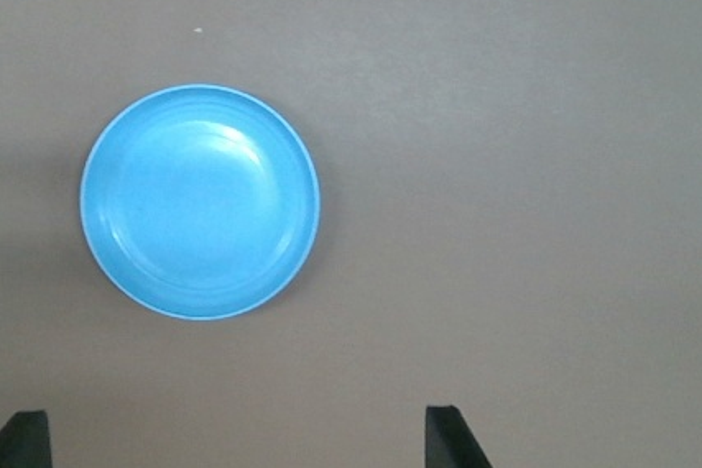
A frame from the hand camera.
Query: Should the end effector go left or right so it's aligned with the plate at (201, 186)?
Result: left
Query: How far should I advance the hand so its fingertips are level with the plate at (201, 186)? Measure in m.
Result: 0.381m
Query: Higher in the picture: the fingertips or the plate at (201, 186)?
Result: the plate at (201, 186)
